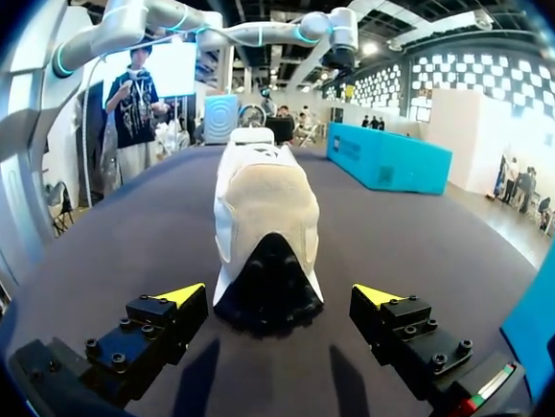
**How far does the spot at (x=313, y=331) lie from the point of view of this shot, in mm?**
Approximately 138mm

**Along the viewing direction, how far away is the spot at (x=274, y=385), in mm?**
Approximately 96mm

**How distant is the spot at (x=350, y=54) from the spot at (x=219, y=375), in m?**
Approximately 0.822m

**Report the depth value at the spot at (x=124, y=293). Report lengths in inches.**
Approximately 5.8in

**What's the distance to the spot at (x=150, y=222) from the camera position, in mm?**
Approximately 270mm

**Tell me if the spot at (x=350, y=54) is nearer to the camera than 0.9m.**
Yep

